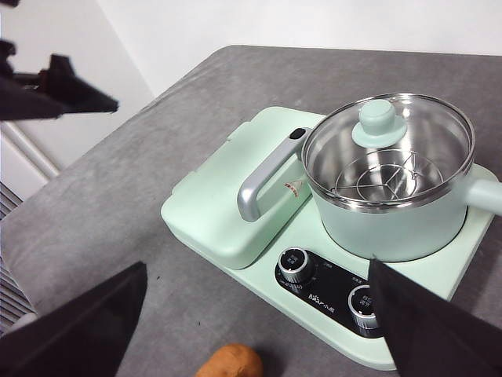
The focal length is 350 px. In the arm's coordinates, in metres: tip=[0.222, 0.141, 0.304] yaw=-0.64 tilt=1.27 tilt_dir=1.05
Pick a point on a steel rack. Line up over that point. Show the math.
Steel rack: pixel (388, 184)
Going straight down, the gripper lands: below the picture
Offset right in the picture ≈ 0.083 m
Offset up in the picture ≈ 0.217 m
Picture right, in the arm's axes = (cos(yaw), sin(yaw)) = (cos(-0.64), sin(-0.64)) = (0.802, -0.597)
Picture up, in the arm's axes = (-sin(yaw), cos(yaw)) = (0.597, 0.802)
Move = offset right × picture right + offset up × picture up = 0.083 × (0.802, -0.597) + 0.217 × (0.597, 0.802) = (0.196, 0.124) m
Target = tip + move = (0.222, 0.141) + (0.196, 0.124) = (0.418, 0.265) m
Distance to move = √(0.196² + 0.124²) = 0.232 m
Lined up already (within 0.02 m)? 0.232 ≥ 0.02, so no
